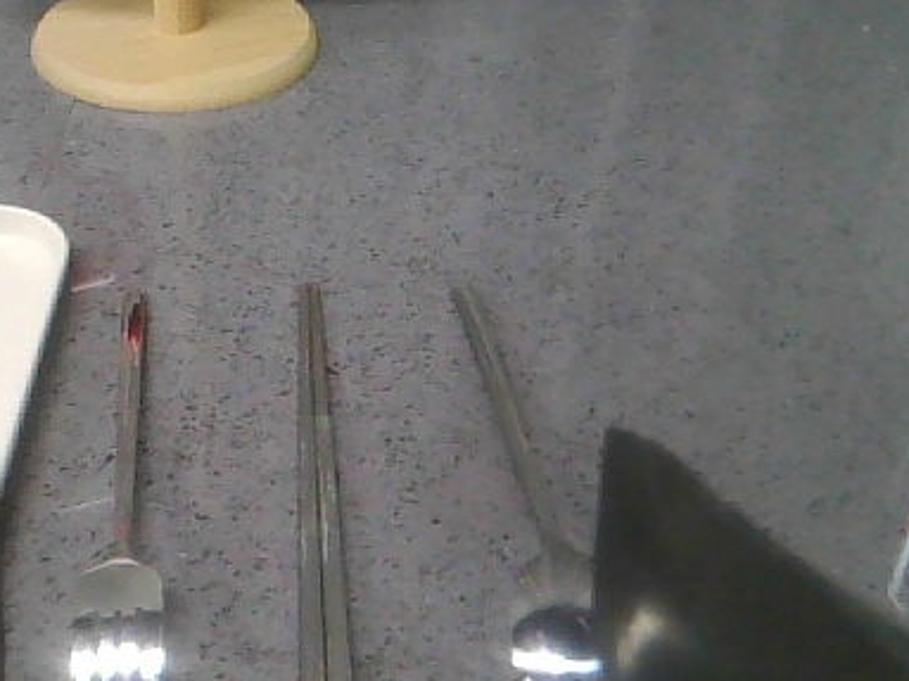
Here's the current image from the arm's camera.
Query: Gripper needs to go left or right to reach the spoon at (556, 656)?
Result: right
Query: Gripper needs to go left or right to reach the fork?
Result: left
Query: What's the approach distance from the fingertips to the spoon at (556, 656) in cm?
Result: about 15.4 centimeters
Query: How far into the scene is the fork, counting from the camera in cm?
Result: about 30.9 centimeters
